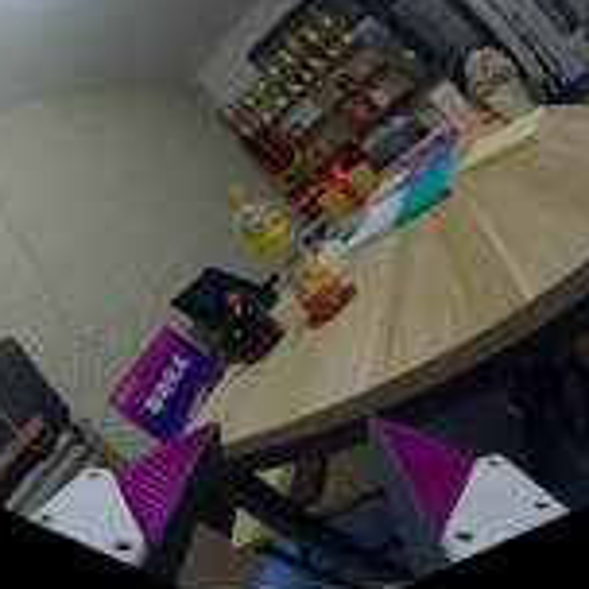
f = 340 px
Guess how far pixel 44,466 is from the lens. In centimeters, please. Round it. The camera is 81cm from pixel 44,466.
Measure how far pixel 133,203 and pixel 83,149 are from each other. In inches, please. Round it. Roughly 25in in a straight line.
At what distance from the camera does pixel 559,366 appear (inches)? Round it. The camera is 31in from pixel 559,366.
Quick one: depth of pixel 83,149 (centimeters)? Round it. 197cm, roughly.
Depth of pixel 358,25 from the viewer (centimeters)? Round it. Close to 276cm.
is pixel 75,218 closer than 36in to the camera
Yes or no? No.
